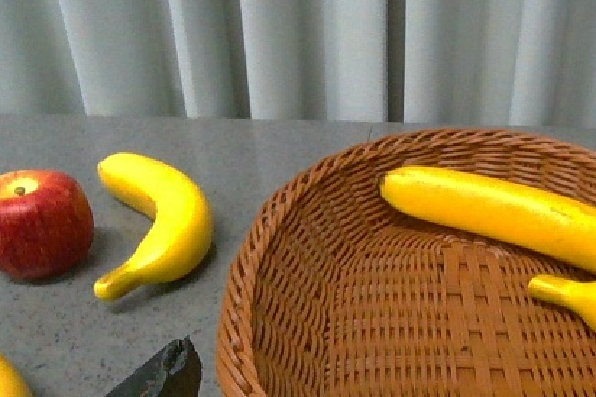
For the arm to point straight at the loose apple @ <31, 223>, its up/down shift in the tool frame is 111 mm down.
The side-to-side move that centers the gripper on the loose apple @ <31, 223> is 218 mm to the left.
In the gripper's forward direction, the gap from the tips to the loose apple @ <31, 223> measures 231 mm.
